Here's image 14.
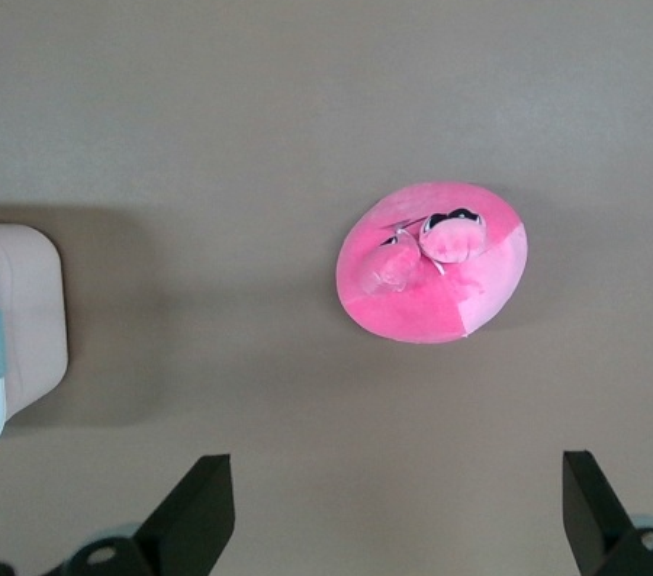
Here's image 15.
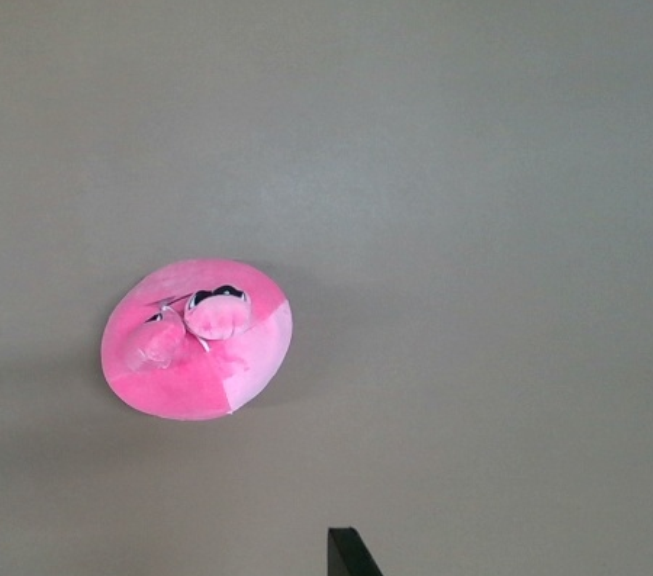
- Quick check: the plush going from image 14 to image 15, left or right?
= left
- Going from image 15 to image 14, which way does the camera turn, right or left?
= left
